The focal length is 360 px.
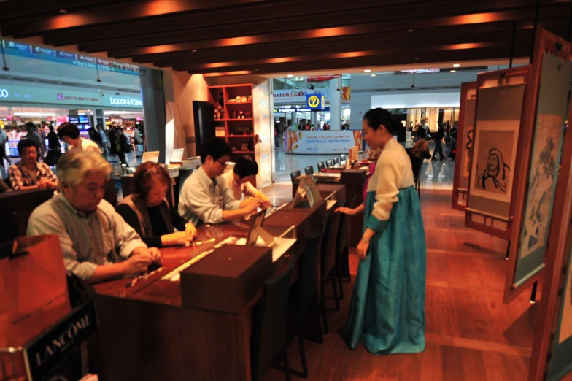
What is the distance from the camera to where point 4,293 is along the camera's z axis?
3.10 feet

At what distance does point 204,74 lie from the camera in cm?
809

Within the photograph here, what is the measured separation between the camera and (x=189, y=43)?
16.9 ft

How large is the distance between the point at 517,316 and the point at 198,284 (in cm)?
289

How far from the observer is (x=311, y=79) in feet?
57.9

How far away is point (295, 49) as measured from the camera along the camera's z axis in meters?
5.54

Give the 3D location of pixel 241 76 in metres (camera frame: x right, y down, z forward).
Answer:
(-1.05, -2.66, 8.27)

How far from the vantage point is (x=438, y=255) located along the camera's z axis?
4348mm

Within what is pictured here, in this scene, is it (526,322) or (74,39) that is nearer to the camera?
(526,322)

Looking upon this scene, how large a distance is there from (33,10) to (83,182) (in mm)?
3341

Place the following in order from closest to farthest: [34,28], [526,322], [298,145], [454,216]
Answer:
[526,322], [34,28], [454,216], [298,145]

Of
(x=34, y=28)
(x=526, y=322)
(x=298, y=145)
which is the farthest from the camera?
(x=298, y=145)

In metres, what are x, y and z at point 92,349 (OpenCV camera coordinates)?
(-0.94, 0.77, 1.72)

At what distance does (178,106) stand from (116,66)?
2773 mm

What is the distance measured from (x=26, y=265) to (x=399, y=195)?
196cm

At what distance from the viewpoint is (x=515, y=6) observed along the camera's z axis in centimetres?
350

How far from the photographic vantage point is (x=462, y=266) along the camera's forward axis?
4043mm

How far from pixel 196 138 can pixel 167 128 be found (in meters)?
0.69

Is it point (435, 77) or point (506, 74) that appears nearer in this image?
point (506, 74)

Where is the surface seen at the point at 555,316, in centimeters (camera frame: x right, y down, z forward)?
(90, 42, 119)

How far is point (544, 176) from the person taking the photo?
2141mm

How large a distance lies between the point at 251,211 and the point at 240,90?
20.6 feet

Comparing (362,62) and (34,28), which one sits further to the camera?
(362,62)
